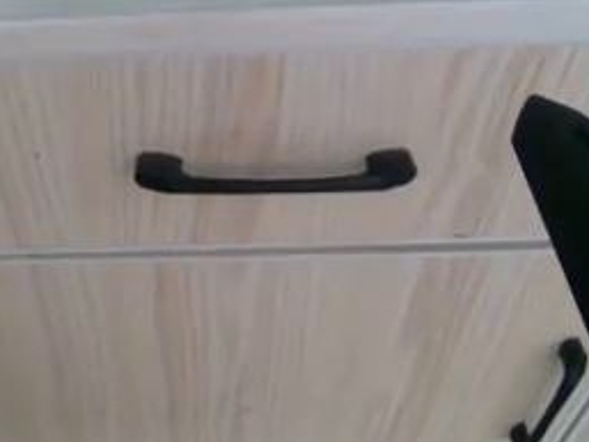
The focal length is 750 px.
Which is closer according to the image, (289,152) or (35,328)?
(289,152)

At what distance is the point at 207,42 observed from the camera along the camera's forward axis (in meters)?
0.291

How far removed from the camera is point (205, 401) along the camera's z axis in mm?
510

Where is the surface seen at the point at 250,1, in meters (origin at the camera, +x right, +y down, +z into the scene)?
(-0.018, -0.087, 0.291)

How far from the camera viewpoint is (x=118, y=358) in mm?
463

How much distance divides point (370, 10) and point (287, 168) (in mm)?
97

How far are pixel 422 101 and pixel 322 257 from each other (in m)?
0.113

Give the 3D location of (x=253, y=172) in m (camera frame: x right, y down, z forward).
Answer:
(-0.022, -0.024, 0.364)

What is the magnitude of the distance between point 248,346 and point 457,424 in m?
0.182

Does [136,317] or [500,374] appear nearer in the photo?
[136,317]

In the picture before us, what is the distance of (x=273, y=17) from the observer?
289 millimetres

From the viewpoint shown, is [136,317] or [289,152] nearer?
[289,152]

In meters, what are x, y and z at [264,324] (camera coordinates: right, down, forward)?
(-0.020, 0.060, 0.450)

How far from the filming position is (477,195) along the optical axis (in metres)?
0.400

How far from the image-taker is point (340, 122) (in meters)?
0.346

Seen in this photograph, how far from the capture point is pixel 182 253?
1.334 feet

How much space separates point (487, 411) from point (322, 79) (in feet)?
1.051

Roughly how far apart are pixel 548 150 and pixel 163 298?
32.6cm

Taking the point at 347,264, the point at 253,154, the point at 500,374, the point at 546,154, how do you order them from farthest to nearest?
the point at 500,374, the point at 347,264, the point at 253,154, the point at 546,154

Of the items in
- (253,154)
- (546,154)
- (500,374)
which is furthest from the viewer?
(500,374)

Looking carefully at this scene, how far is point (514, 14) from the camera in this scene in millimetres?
307

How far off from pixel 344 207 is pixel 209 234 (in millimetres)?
72

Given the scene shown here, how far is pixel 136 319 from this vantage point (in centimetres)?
43.4
